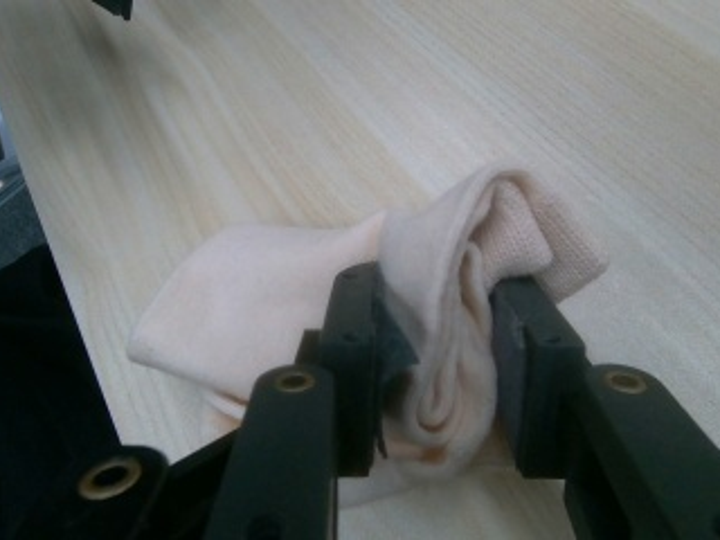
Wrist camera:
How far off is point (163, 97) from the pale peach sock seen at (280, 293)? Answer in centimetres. 12.6 centimetres.
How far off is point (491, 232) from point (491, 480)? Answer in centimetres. 5.6 centimetres.
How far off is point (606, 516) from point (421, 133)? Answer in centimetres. 11.2 centimetres.
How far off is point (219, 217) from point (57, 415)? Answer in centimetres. 14.5 centimetres.
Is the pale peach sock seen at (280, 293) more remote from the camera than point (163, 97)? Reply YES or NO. NO.
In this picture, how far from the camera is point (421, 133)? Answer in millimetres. 144 millimetres.
